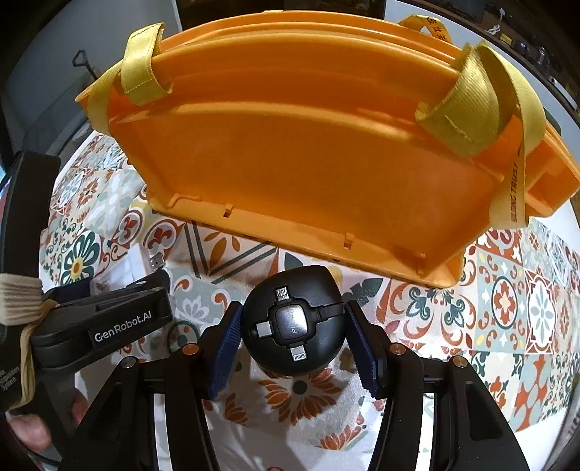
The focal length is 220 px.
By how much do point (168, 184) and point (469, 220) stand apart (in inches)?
8.34

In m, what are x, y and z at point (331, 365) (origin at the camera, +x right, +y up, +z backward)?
(0.026, -0.078, -0.135)

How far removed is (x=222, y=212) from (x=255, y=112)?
0.366 ft

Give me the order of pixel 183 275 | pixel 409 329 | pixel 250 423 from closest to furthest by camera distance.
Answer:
pixel 250 423
pixel 409 329
pixel 183 275

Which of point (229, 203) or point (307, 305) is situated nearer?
point (307, 305)

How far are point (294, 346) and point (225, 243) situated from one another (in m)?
0.110

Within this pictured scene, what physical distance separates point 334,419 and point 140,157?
0.227 metres

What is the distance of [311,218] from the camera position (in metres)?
0.150

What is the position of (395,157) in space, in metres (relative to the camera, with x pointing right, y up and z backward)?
(0.040, 0.036, -0.075)

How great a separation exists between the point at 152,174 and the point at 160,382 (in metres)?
0.148

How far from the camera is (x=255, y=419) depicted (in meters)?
0.120

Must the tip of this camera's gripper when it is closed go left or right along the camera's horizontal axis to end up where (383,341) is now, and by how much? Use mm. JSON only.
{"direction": "right", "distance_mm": 36}

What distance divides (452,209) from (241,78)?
108 mm

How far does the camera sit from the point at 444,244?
0.115 meters

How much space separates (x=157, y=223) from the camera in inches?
7.48

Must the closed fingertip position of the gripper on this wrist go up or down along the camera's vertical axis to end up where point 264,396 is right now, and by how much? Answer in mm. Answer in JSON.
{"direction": "down", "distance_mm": 63}

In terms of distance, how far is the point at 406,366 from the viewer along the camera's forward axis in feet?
0.208

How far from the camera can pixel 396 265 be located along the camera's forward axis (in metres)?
0.147

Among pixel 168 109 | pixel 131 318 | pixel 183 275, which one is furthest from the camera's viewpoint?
pixel 183 275

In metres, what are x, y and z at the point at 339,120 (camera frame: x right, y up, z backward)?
(0.015, 0.043, -0.064)

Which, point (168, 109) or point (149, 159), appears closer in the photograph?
point (168, 109)

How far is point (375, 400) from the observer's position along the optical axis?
122mm

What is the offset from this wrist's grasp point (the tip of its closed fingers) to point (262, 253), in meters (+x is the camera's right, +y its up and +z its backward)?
(-0.025, 0.034, -0.043)

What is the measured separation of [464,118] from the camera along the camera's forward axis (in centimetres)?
3.8

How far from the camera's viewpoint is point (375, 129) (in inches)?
2.43

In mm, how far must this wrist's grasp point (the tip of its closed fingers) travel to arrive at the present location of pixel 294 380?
51

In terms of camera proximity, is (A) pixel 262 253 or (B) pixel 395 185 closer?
(B) pixel 395 185
